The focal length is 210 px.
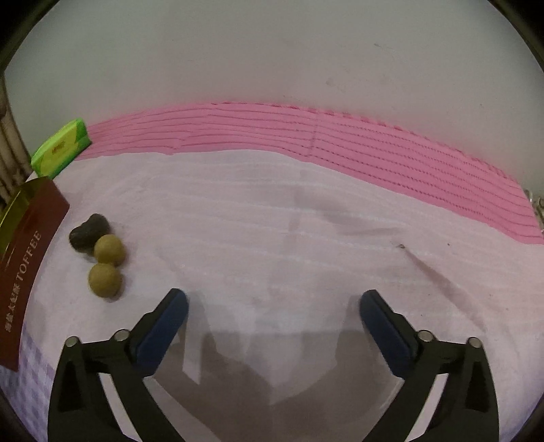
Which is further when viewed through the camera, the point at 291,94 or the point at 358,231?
the point at 291,94

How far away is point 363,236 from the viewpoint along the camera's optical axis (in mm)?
132

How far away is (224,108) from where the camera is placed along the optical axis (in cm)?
26.4

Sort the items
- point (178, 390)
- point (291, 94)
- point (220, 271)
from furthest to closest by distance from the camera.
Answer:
point (291, 94), point (220, 271), point (178, 390)

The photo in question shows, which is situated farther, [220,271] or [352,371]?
[220,271]

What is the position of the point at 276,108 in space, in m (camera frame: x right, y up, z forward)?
(0.004, 0.171, 0.258)

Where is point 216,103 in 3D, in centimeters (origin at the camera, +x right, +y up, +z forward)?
(-9.0, 20.4, 28.0)

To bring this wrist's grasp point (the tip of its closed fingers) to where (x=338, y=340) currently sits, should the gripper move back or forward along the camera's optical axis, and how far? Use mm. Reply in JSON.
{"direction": "back", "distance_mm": 33}

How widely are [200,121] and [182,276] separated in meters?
0.223

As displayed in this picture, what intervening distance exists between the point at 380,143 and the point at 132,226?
0.276 m

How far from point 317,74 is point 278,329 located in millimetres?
302

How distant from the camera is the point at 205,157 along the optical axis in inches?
7.53

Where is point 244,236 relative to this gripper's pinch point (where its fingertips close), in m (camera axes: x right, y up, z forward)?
(-0.020, 0.033, 0.008)

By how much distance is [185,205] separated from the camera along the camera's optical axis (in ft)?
0.508

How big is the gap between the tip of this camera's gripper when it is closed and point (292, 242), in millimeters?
32

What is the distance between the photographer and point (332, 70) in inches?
8.51

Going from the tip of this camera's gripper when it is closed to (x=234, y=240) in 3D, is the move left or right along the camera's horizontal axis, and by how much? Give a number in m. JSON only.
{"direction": "left", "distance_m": 0.027}

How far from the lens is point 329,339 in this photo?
0.096 m

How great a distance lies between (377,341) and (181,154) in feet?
0.759

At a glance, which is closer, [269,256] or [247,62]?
[269,256]

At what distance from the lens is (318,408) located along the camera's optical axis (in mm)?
75

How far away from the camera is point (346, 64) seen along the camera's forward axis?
20.3 cm

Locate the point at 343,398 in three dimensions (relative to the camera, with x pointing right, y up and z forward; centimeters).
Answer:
(3.6, -8.5, 7.7)

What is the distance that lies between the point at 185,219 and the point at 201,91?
0.255 metres

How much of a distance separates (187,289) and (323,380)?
9.3 cm

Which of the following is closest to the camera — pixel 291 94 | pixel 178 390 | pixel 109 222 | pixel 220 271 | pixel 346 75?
pixel 178 390

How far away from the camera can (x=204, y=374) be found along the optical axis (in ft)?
0.284
